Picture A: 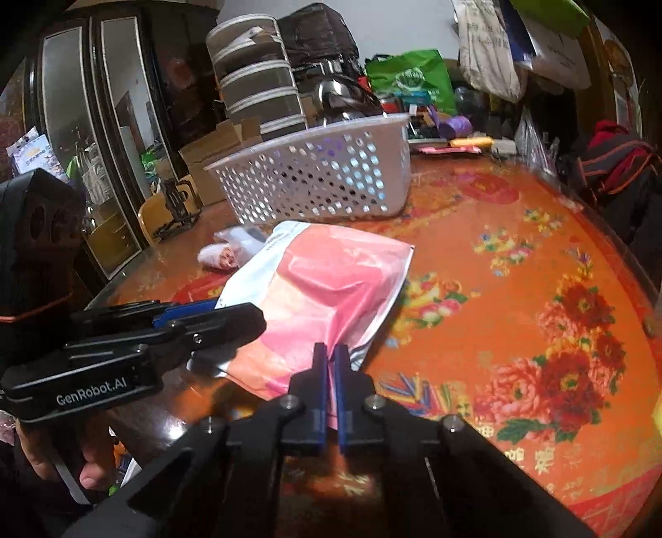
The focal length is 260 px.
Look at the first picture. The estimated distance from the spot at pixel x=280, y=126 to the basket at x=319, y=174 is 503 mm.
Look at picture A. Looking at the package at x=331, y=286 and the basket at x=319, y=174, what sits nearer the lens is the package.
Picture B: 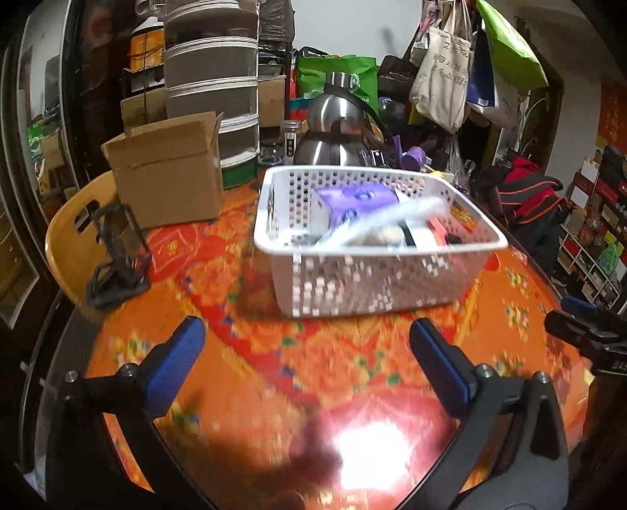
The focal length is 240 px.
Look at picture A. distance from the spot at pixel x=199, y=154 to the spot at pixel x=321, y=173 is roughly 501 mm
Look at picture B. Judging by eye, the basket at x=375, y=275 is 227 mm from the camera.
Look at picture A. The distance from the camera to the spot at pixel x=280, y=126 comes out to 636 mm.
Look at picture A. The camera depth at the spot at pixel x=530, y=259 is 186 mm.
